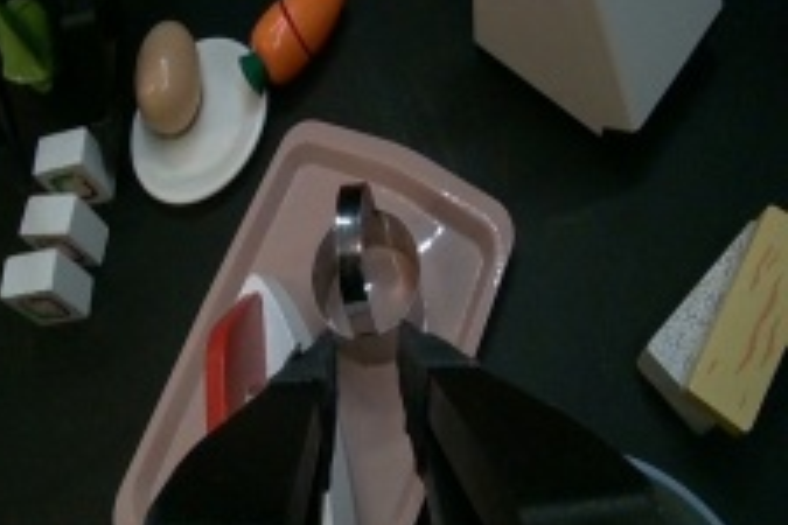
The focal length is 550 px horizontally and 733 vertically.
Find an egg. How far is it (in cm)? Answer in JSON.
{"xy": [166, 75], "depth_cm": 39.5}
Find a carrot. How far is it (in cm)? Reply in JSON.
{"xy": [299, 8], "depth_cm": 38.9}
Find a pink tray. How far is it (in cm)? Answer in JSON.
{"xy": [453, 211], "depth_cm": 31.9}
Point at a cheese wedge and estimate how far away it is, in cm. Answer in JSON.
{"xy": [726, 323], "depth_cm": 23.8}
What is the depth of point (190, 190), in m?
0.394
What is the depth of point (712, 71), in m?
0.320
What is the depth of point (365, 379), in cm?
30.5
